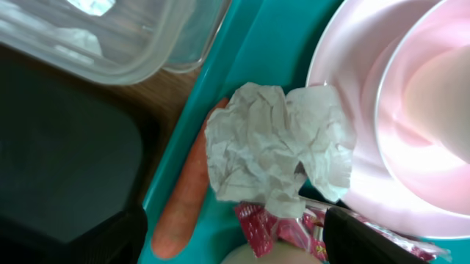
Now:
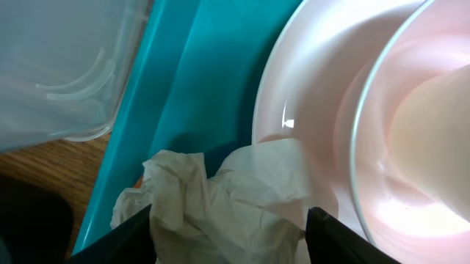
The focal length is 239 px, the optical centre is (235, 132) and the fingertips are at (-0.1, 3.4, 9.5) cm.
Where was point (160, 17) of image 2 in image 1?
out of view
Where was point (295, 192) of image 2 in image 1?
[332, 121]
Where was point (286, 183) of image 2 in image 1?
[327, 115]
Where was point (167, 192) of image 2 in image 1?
[258, 111]
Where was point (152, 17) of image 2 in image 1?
out of view
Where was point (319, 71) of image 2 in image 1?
[361, 39]
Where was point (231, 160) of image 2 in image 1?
[291, 96]
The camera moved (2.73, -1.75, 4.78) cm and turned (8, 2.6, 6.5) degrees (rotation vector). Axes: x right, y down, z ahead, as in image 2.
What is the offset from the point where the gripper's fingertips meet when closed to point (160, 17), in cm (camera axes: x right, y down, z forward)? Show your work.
Same point in image 1: out of view, so can't triangulate
Estimated depth ~ 11.4 cm
Right of the camera = (x - centre x) * depth / focal length = (160 - 235) * 11.4 / 239 = -3.6 cm
Down from the camera = (y - centre y) * depth / focal length = (17 - 132) * 11.4 / 239 = -5.5 cm
Offset = (right, down, depth) - fingertips = (-3.6, -5.5, 11.4) - (-0.1, 3.4, 9.5) = (-3.5, -8.9, 1.9) cm
Is that point where the fingertips would close? no
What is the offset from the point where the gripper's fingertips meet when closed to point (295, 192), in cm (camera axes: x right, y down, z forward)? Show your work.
Same point in image 1: (332, 121)
Lens distortion: small
Corrected for the turn = (332, 121) rotated by (-8, -2.6, -6.5) degrees = (320, 144)
Parallax in y = 144 - 192 = -48 px
Pixels from centre = 144 - 132 = 12 px
Depth = (focal length * move down - pixels from centre * move ahead) / parallax = (239 * (-1.75) - 12 * 4.78) / (-48) = (-418.25 - 57.36) / (-48) = -475.61 / (-48) = 9.9 cm
Right of the camera = (x - centre x) * depth / focal length = (295 - 235) * 9.9 / 239 = 2.5 cm
Down from the camera = (y - centre y) * depth / focal length = (192 - 132) * 9.9 / 239 = 2.5 cm
Offset = (right, down, depth) - fingertips = (2.5, 2.5, 9.9) - (-0.1, 3.4, 9.5) = (2.6, -0.9, 0.4) cm
Is that point where the fingertips would close? maybe
